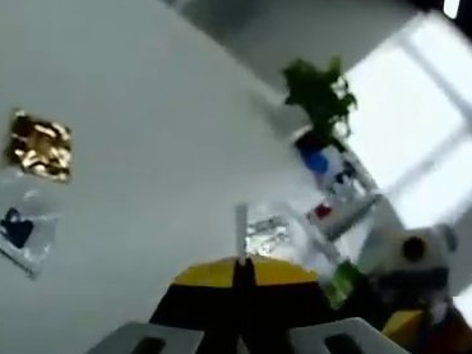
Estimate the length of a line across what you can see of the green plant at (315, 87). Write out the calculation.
Real span ≈ 31.0 cm
Edge pixels: (305, 61), (332, 130)
Span in the image = √((332 − 305)² + (130 − 61)²) = 74 px
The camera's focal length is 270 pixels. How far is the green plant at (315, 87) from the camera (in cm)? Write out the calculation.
Depth = focal length × real span ÷ span in the image = 270 × 31.0 ÷ 74 = 113.1 cm
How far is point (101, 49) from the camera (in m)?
0.36
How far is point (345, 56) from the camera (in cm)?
233.2
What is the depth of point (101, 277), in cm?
15.9
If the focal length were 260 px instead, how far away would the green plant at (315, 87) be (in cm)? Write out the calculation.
Depth = focal length × real span ÷ span in the image = 260 × 31.0 ÷ 74 = 108.9 cm
